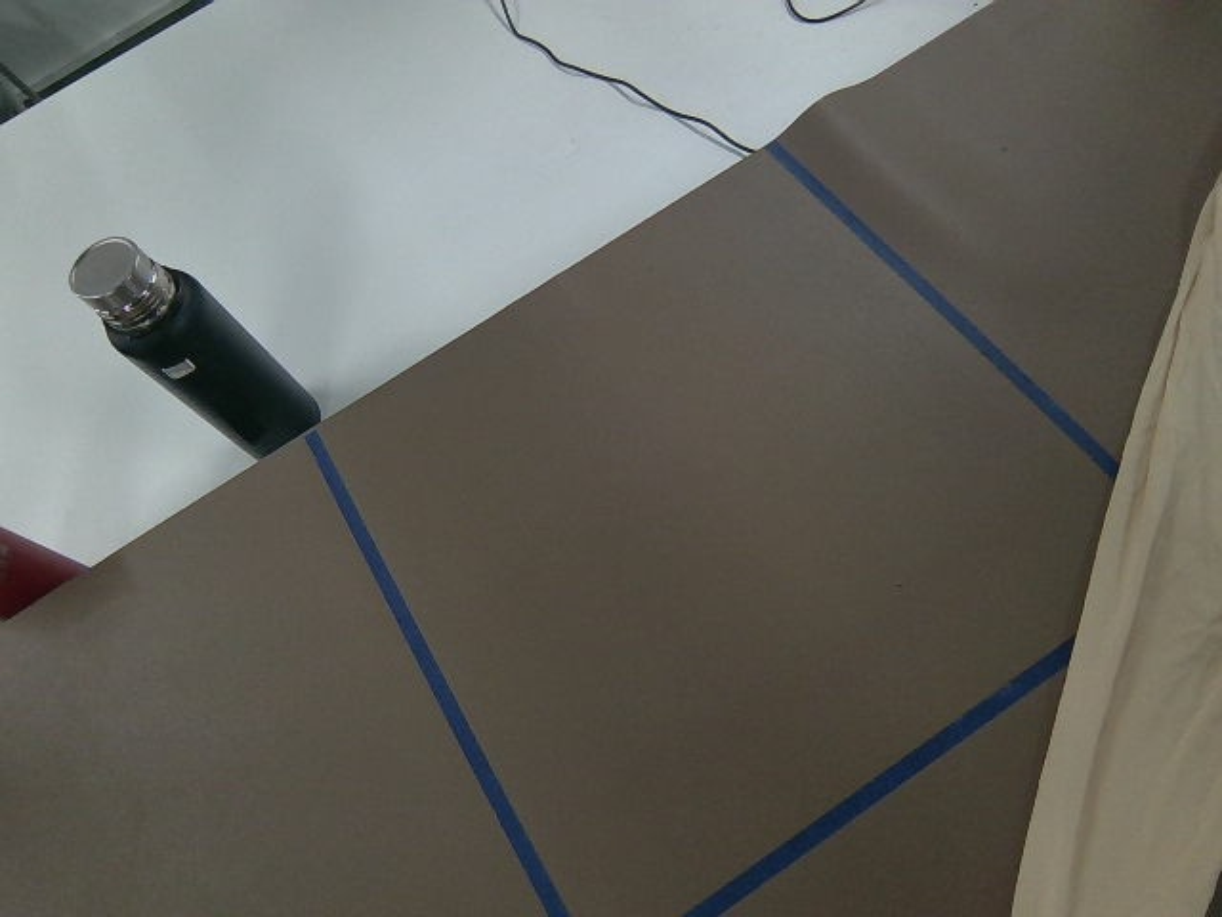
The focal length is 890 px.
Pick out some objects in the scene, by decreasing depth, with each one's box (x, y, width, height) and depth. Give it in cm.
red object: [0, 527, 88, 92]; 63.7 cm
black thermos bottle: [69, 237, 252, 220]; 58.5 cm
beige cloth: [1012, 183, 210, 734]; 44.5 cm

